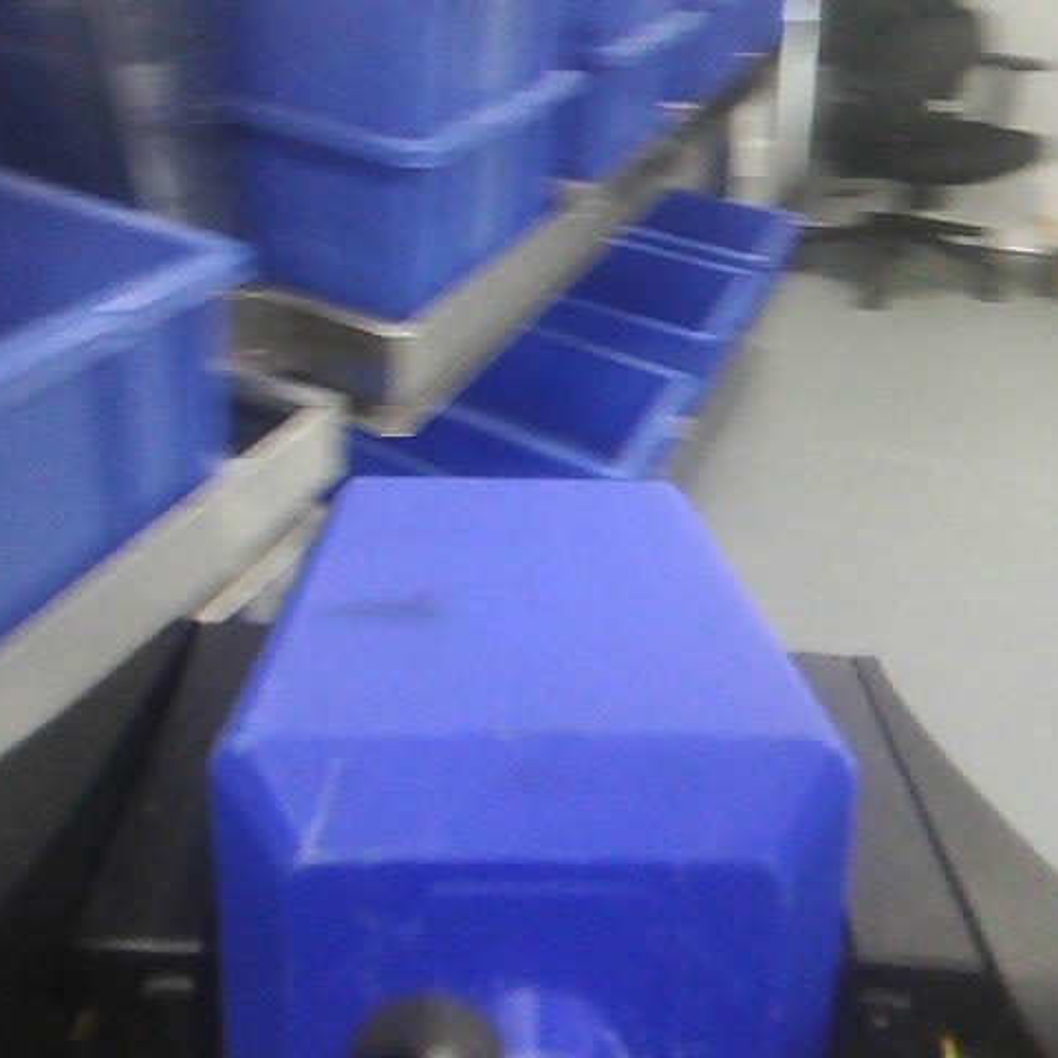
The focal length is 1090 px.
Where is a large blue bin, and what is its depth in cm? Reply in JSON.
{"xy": [534, 781], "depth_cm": 7.6}
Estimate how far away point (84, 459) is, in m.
0.579
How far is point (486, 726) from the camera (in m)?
0.080
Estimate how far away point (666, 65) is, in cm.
147.7
